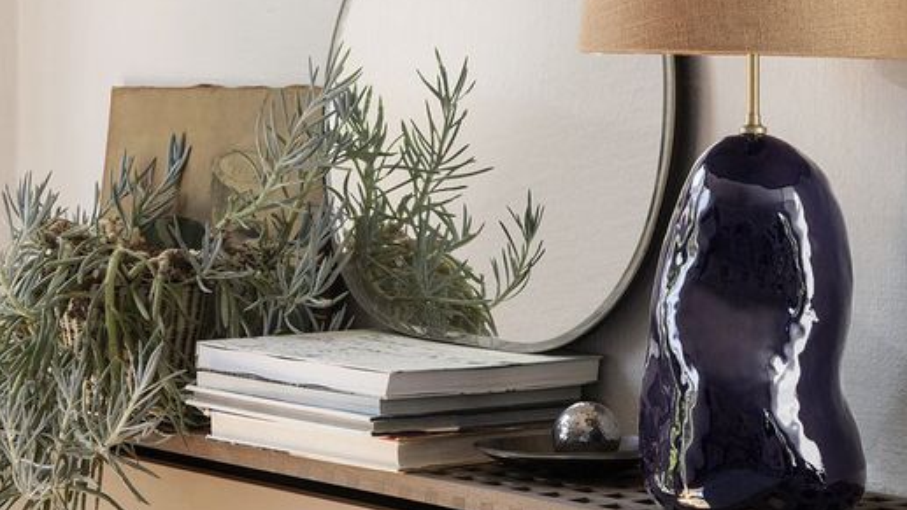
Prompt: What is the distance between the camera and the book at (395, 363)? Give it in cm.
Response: It's roughly 234 cm from the lens.

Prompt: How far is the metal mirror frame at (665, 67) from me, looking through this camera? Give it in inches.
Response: It's about 94 in away.

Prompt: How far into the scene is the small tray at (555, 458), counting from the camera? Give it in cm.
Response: It's about 225 cm away.

